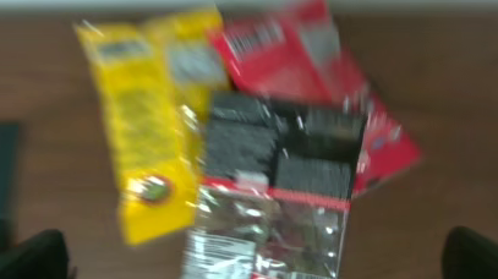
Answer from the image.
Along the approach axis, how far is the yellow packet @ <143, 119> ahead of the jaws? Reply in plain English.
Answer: Estimated 201 millimeters.
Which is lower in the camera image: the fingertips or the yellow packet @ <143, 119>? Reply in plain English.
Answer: In the camera image, the fingertips appear lower than the yellow packet @ <143, 119>.
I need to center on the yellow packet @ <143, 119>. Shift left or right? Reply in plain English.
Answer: For the yellow packet @ <143, 119>, it's left.
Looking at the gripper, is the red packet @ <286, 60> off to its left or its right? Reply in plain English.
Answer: That's right.
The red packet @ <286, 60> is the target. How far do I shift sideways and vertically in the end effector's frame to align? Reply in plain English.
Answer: To line the gripper up with the red packet @ <286, 60> in its own frame, it should move 28 millimeters to the right and 23 millimeters down.
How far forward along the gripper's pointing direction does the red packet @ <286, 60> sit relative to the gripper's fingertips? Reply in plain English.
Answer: About 236 millimeters.
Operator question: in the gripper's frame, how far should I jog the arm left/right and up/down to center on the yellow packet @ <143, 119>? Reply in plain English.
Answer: Shift 82 millimeters to the left and 59 millimeters down.
